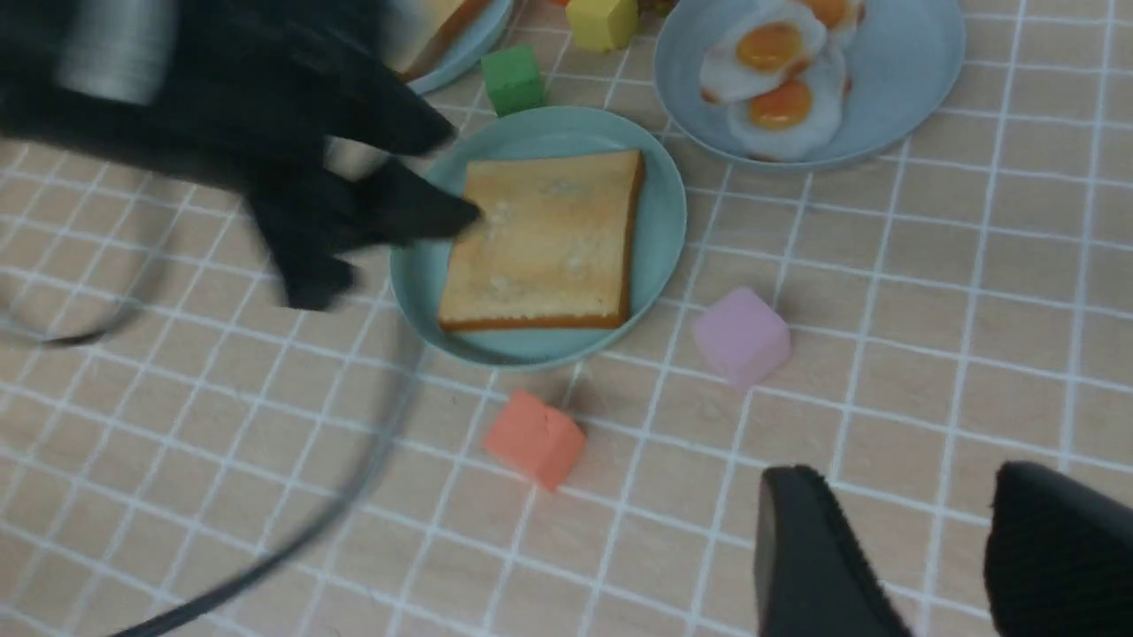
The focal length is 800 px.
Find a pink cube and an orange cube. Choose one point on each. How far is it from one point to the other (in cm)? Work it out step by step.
Pink cube: at (743, 336), depth ~ 40.0 cm
Orange cube: at (534, 439), depth ~ 40.2 cm
Gap across the image ~ 11.6 cm
Depth gap = 40.2 - 40.0 = 0.2 cm
Total distance = sqrt(gap across the image**2 + depth gap**2) = sqrt(11.6**2 + 0.2**2) = 11.6 cm
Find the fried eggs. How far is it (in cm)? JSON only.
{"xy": [779, 80], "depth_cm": 49.0}
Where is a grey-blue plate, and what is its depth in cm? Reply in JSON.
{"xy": [915, 88], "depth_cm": 48.1}
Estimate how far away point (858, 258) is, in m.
0.443
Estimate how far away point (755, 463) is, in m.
0.403
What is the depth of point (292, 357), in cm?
50.8
